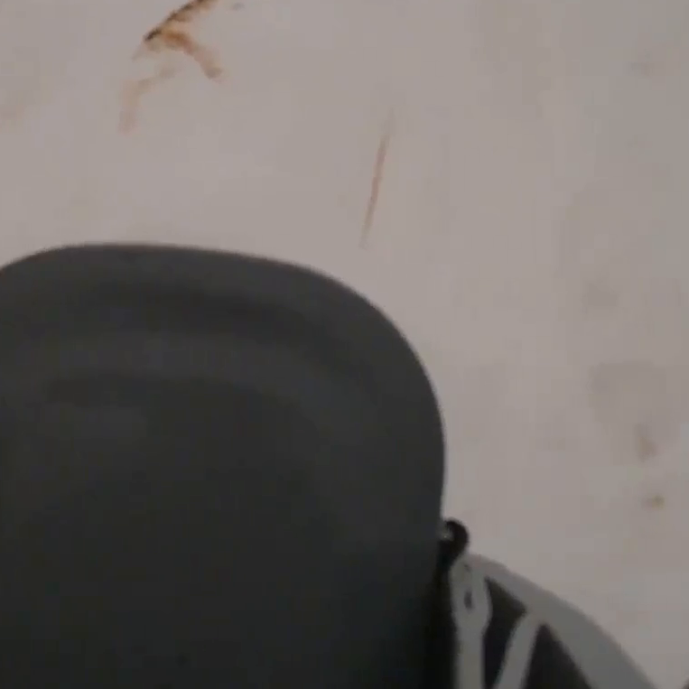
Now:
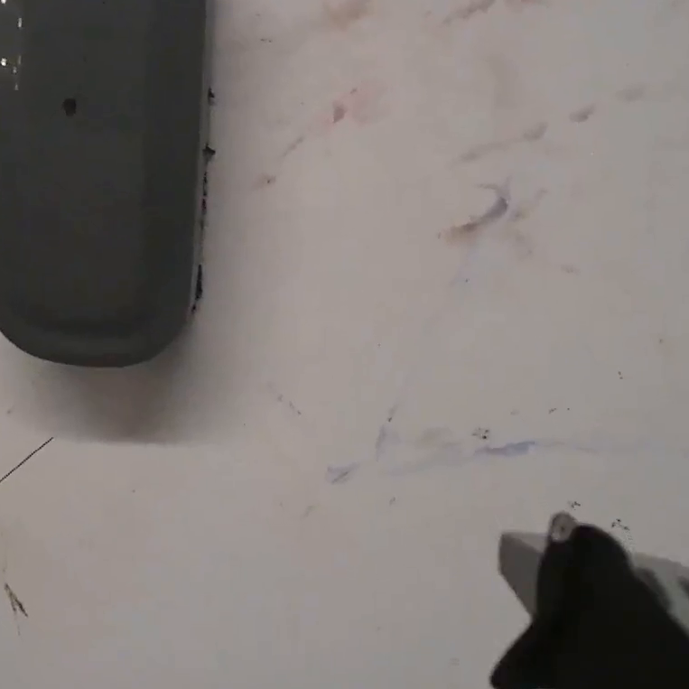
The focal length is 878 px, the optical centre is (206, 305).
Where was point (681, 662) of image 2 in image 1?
on the gripper
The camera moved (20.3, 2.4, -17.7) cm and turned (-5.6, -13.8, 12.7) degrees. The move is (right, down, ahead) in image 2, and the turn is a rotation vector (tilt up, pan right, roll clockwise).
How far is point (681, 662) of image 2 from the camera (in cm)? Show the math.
In image 1: it moves with the camera, so can't triangulate
Depth by eye: about 7.5 cm
